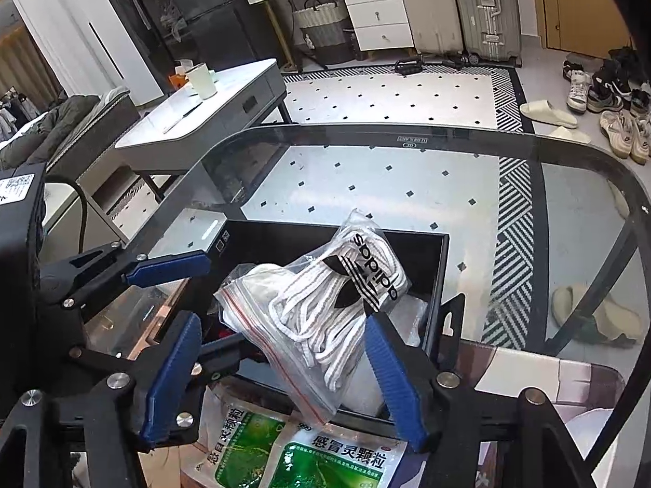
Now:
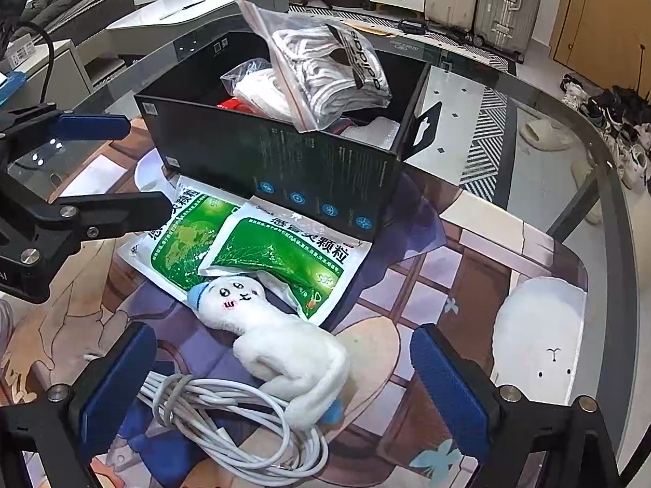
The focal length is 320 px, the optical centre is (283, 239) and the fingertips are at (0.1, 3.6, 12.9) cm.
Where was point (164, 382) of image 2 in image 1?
out of view
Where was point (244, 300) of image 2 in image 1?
out of view
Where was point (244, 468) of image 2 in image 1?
out of view
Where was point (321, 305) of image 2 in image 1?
out of view
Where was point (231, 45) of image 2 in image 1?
[233, 237]
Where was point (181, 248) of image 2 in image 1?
[240, 471]
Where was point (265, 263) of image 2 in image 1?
out of view
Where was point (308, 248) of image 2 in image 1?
[348, 465]
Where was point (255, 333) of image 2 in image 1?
out of view
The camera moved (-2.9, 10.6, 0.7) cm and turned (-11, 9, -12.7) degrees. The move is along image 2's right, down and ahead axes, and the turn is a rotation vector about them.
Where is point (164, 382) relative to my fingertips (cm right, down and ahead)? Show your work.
In image 1: out of view, so can't triangulate
Depth by eye ≈ 12.2 cm
Right of the camera ≈ -5.2 cm
Down from the camera ≈ 6.3 cm
From the fingertips = (right, down, depth) − fingertips = (-5.2, 6.3, 12.2) − (0.1, 3.6, 12.9) = (-5.3, 2.7, -0.7) cm
Between the fingers? no
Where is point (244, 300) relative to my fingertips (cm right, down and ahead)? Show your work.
In image 1: out of view, so can't triangulate
Depth by eye ≈ 15.0 cm
Right of the camera = (x − centre x) × depth / focal length = (244 − 283) × 15.0 / 320 = -1.8 cm
Down from the camera = (y − centre y) × depth / focal length = (300 − 239) × 15.0 / 320 = 2.9 cm
From the fingertips = (right, down, depth) − fingertips = (-1.8, 2.9, 15.0) − (0.1, 3.6, 12.9) = (-1.9, -0.7, 2.1) cm
Between the fingers? no
